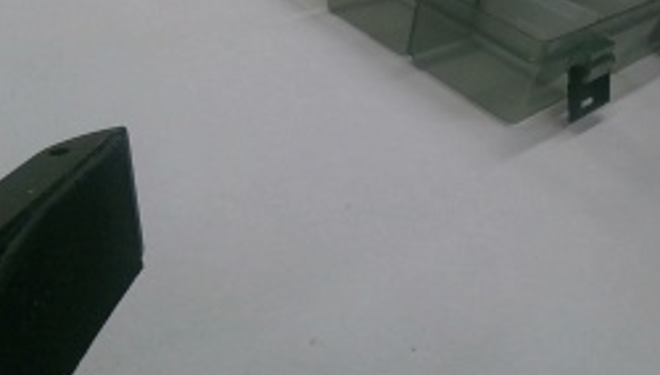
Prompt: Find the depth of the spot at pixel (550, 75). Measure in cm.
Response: Roughly 23 cm.

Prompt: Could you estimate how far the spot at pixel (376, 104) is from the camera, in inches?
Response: Roughly 9 in.

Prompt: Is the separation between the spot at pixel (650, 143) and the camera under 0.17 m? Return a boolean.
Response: False

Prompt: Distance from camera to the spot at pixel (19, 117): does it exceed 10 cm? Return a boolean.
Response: True

